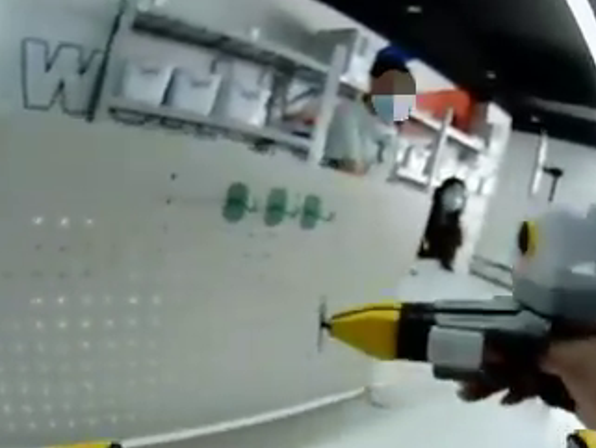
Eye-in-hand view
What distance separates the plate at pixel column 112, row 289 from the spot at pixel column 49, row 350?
I'd say 9.8 cm.
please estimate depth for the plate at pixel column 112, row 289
It's about 36.5 cm away.
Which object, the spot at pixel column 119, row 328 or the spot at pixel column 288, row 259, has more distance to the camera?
The spot at pixel column 288, row 259 sits farther back.
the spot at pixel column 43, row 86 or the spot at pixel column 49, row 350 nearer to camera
The spot at pixel column 49, row 350 sits closer.
